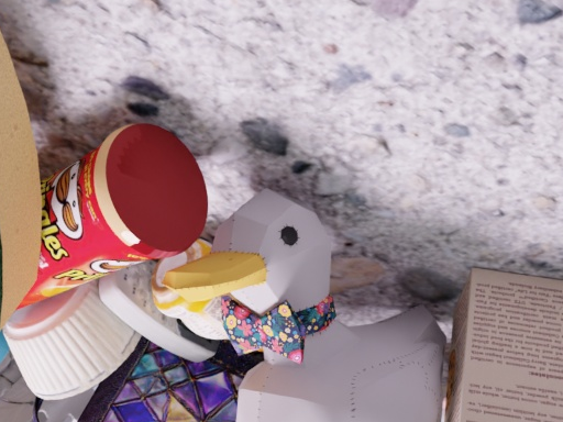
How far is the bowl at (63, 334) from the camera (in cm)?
80.9
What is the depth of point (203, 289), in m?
0.732
